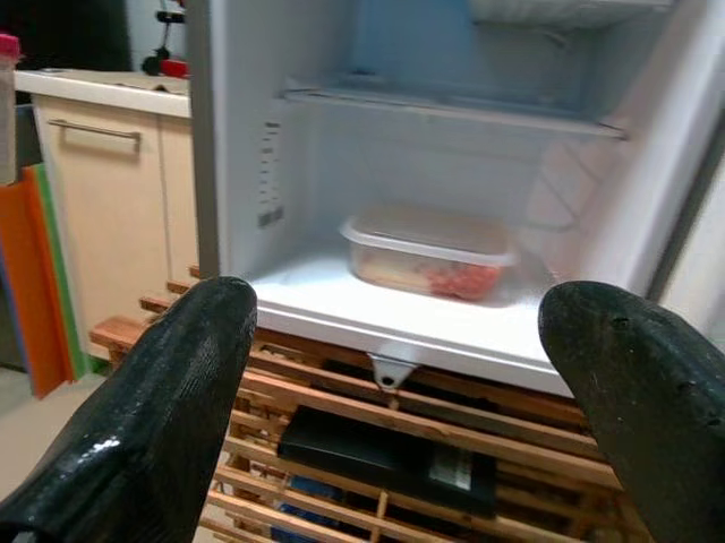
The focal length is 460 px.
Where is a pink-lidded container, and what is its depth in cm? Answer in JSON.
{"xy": [428, 251], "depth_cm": 46.3}
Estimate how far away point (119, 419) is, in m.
0.06
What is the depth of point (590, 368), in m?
0.08
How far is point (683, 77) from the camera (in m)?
0.34
